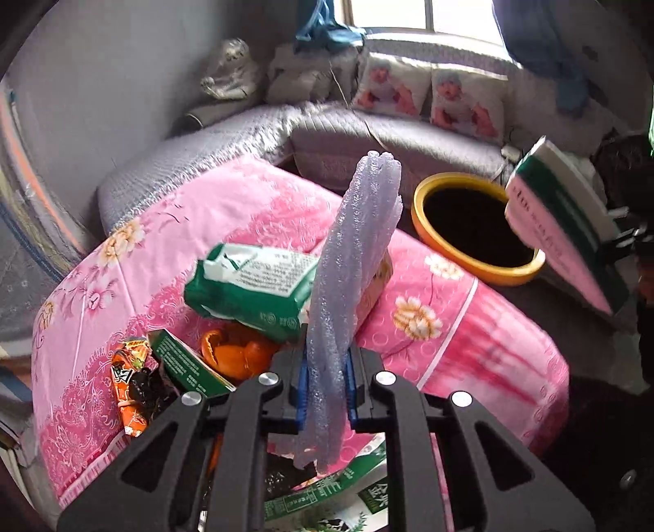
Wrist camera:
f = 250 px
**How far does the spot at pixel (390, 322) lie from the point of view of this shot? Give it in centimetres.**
It's about 23.4 cm away.

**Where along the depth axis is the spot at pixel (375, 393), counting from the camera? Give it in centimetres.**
7.3 cm.

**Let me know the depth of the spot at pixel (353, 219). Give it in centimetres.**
About 10.0 cm from the camera.

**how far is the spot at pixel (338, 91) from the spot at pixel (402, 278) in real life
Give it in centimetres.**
Roughly 151.3 cm in a straight line.

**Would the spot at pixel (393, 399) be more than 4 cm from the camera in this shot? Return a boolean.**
True

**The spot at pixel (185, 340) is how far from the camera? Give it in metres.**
Close to 0.247 m.

